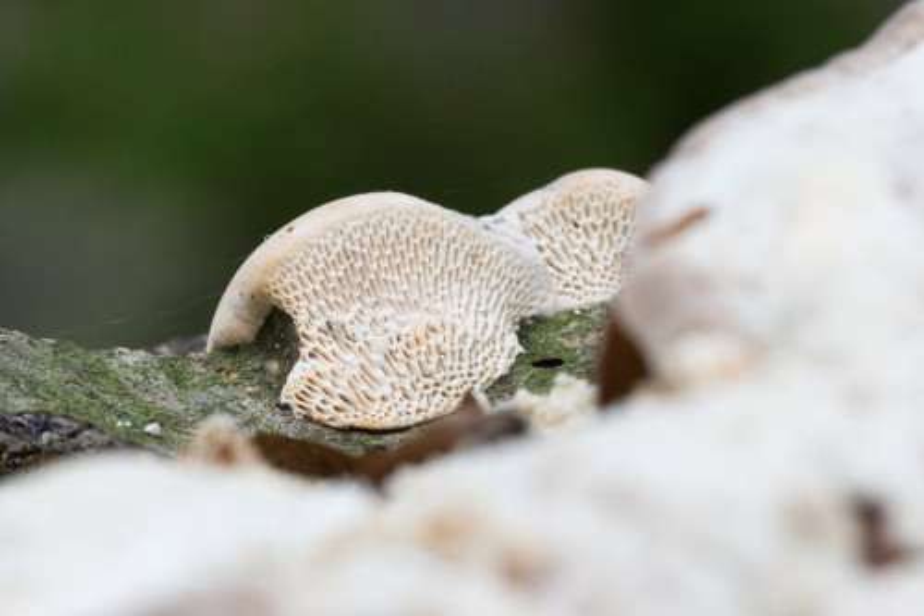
lens-to-white fungal cap at pixel (387, 308) distance - 242 mm
